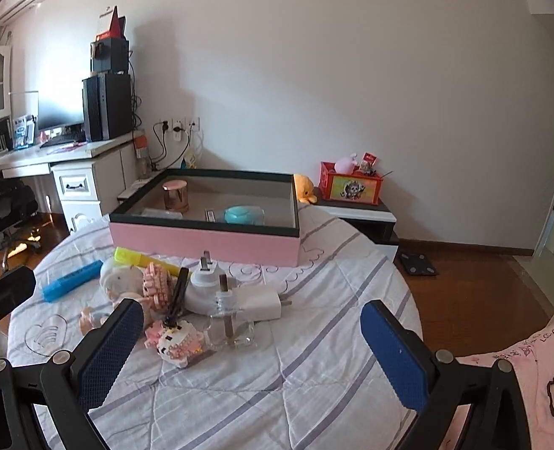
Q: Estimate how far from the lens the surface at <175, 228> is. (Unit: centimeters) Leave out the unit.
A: 33.4
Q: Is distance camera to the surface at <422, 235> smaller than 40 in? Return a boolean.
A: false
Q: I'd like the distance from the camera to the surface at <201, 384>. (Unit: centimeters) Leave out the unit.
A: 18.9
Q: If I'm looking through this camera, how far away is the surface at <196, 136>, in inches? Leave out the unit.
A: 56.8
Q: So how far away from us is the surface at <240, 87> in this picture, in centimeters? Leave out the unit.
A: 132.3
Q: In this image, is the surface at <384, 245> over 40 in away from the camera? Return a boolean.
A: true
